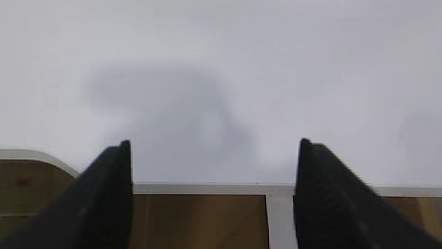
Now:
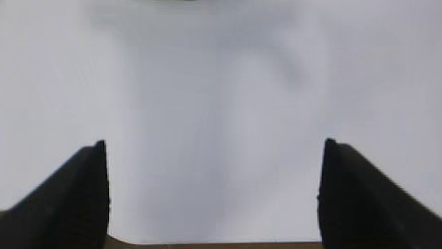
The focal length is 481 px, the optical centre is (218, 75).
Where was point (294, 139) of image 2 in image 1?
[275, 97]
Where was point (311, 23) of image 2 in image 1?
[289, 6]
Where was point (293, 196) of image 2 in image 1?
[275, 146]
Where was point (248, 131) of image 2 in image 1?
[230, 89]
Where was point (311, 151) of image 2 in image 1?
[293, 107]
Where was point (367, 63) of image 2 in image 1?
[342, 38]
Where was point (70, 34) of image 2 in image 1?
[60, 4]
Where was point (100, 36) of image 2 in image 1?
[89, 7]
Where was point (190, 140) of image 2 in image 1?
[171, 94]
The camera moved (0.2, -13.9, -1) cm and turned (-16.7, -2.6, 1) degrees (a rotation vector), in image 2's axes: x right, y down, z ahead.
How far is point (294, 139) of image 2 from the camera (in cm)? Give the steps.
In image 1: (275, 97)
Lens distortion: small
Without the rotation = (275, 97) rotated by (16.7, 2.6, -1) degrees = (299, -47)
Shift in y = -47 - 139 = -186 px
Pixels from centre = -47 - 75 = -122 px
Depth = (focal length * move down - pixels from centre * move ahead) / shift = (481 * (-13.9) - (-122) * (-1)) / (-186) = (-6685.9 - 122) / (-186) = -6807.9 / (-186) = 36.6 cm
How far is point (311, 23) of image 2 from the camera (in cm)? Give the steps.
In image 1: (289, 6)
Lens distortion: small
Without the rotation = (289, 6) rotated by (16.7, 2.6, -1) degrees = (317, -151)
Shift in y = -151 - 23 = -174 px
Pixels from centre = -151 - 75 = -226 px
Depth = (focal length * move down - pixels from centre * move ahead) / shift = (481 * (-13.9) - (-226) * (-1)) / (-174) = (-6685.9 - 226) / (-174) = -6911.9 / (-174) = 39.7 cm
